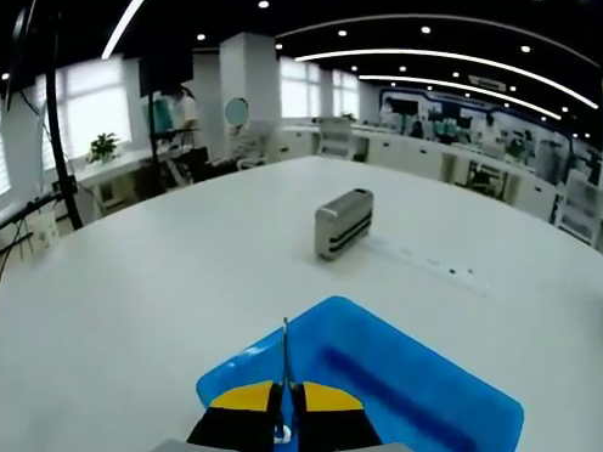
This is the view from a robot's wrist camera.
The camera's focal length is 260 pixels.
Between the container at x=416, y=404 and pixel x=283, y=151, what's the distance?

Approx. 343.5 cm.

Depth reading at pixel x=440, y=136?

Approx. 444.6 cm.

Can you tell how much farther the camera is from pixel x=163, y=154 than from the container at x=416, y=404?

Approx. 158.2 cm.

the depth at pixel x=142, y=371?

Approx. 16.0 cm.

Guess how far pixel x=283, y=151 is from the lens.

Approx. 336.1 cm.

whats closer to the camera pixel x=314, y=193 or pixel x=320, y=332

Pixel x=320, y=332.

is the camera less than 6 cm away from pixel x=102, y=413

No.

